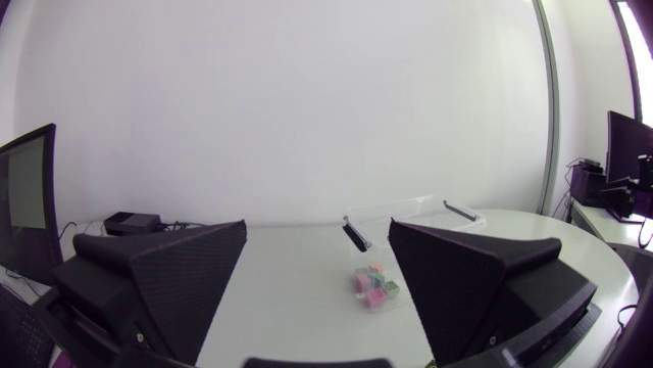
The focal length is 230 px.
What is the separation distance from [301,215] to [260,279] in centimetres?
33.3

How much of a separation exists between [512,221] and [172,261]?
42.06 inches

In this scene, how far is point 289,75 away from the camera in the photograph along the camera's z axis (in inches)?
28.15

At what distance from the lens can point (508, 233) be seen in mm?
599

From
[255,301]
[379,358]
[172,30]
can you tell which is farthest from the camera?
[172,30]

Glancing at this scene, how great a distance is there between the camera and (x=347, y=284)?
487 mm

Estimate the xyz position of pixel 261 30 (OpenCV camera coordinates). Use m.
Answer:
(-0.187, -0.463, 0.673)

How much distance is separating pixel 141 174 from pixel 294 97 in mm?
676

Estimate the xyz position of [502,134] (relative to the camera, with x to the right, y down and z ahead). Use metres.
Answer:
(0.878, -0.153, 0.830)

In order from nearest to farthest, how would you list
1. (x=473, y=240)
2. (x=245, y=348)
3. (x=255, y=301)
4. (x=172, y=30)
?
(x=473, y=240), (x=245, y=348), (x=255, y=301), (x=172, y=30)

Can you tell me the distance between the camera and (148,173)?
73.2 centimetres

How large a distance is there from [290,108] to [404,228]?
694mm

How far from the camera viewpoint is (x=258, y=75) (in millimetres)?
706

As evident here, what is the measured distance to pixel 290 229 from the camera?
2.562 ft

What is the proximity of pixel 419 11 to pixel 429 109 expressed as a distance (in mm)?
405

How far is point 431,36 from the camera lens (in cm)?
72.0

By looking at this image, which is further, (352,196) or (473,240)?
(352,196)

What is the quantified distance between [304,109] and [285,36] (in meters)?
0.266

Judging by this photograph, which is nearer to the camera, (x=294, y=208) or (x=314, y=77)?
(x=314, y=77)

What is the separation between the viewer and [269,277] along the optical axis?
1.689 feet

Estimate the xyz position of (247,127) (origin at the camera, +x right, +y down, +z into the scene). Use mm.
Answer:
(-231, -131, 737)

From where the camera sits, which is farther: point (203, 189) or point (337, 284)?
point (203, 189)

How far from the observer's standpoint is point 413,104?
0.769m
